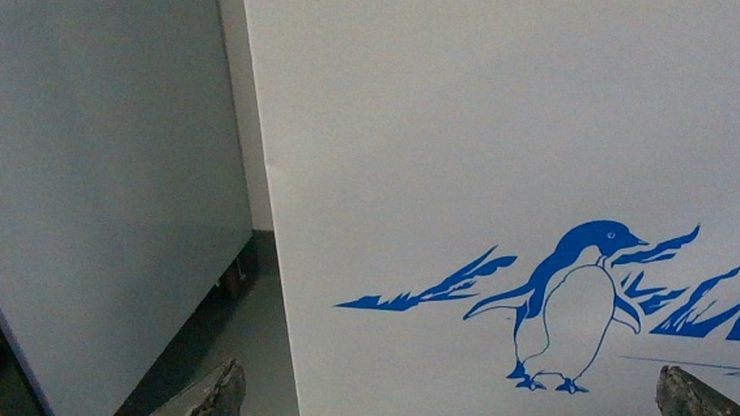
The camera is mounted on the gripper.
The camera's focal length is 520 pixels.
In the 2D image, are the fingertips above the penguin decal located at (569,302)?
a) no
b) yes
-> a
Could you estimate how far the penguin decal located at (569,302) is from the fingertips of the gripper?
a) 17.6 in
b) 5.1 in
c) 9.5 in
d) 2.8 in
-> c
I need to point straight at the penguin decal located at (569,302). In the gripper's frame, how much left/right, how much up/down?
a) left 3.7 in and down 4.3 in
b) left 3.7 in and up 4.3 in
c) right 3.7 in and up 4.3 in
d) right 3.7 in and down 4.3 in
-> d
